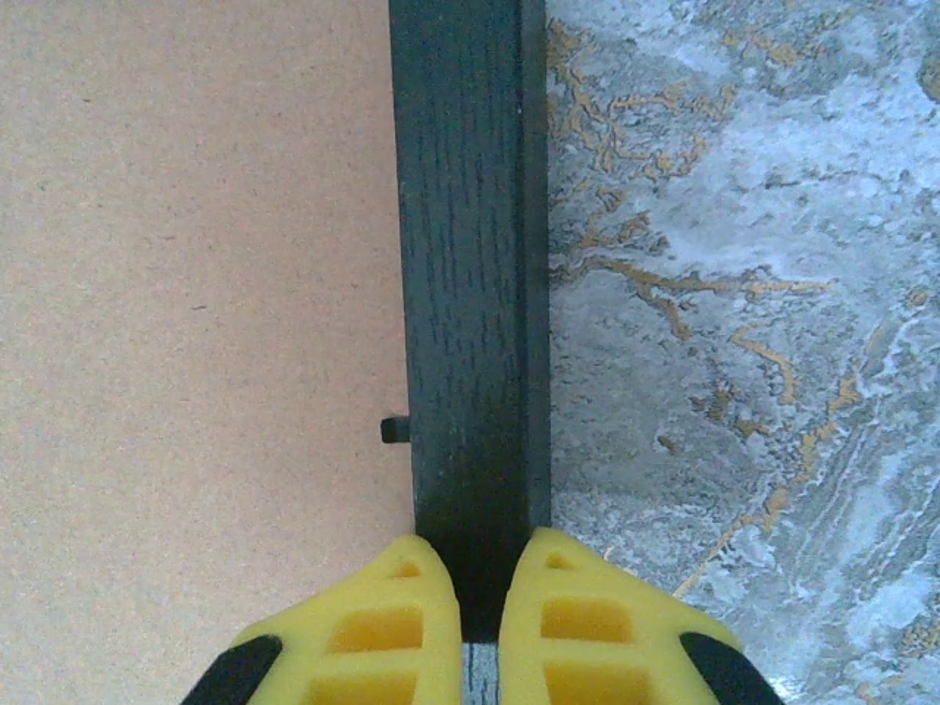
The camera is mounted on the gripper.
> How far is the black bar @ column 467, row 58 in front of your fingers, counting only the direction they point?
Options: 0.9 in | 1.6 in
0.9 in
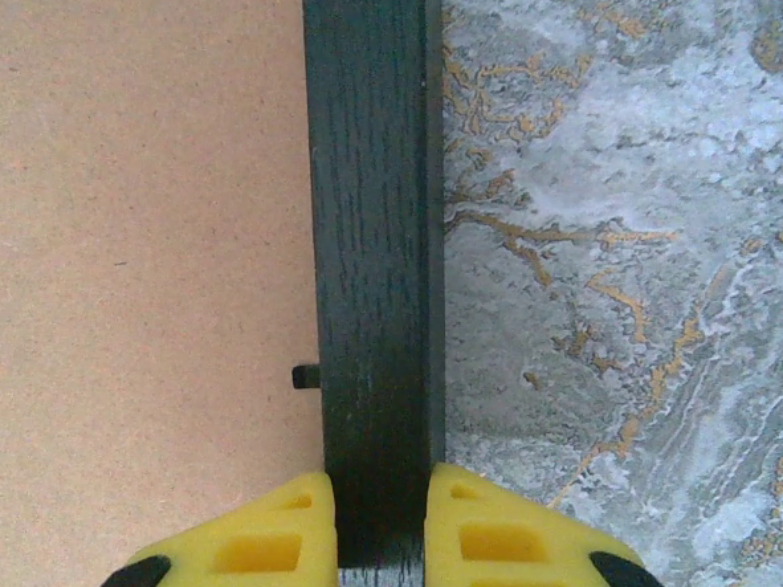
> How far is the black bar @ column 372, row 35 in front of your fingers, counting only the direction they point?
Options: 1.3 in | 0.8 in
0.8 in
